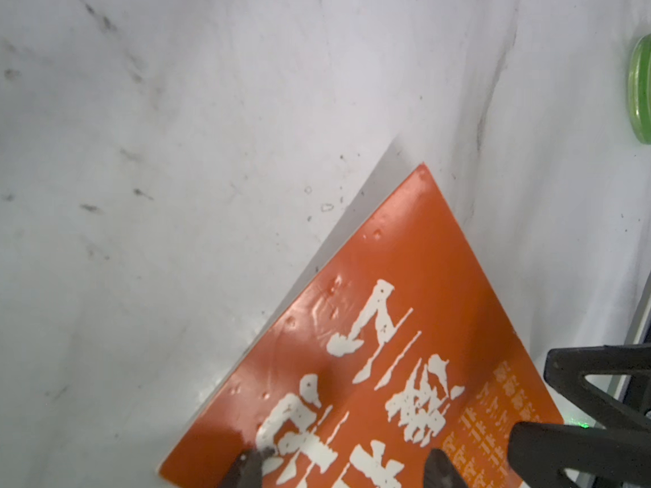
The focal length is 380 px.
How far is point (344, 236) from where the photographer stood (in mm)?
106

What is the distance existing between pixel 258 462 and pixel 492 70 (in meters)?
0.138

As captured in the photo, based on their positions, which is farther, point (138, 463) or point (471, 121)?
point (471, 121)

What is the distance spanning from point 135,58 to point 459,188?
0.333 feet

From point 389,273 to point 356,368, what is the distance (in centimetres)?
2.8

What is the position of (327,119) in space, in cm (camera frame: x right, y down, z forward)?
(0.1, -3.0, 9.9)

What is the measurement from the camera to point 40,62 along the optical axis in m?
0.066

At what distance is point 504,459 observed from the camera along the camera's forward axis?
15.9 centimetres

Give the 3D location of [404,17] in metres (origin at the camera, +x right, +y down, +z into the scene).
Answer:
(0.023, -0.061, 0.111)

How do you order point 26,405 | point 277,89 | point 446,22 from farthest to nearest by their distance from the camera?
point 446,22 → point 277,89 → point 26,405

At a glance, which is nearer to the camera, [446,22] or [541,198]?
[446,22]

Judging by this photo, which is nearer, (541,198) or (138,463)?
(138,463)

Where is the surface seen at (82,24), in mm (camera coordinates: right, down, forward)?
(-43, -36, 69)

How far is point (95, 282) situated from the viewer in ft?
0.239

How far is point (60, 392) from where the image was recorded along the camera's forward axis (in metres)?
0.071

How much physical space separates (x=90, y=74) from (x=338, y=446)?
102mm

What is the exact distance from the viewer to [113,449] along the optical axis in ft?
0.252

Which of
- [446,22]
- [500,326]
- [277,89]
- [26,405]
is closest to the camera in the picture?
[26,405]

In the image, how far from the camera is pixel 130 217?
2.97 inches

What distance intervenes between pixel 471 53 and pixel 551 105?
0.184 feet

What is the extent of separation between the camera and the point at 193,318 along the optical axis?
8.4cm

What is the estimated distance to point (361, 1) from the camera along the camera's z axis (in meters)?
0.101

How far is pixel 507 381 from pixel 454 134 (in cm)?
9.5
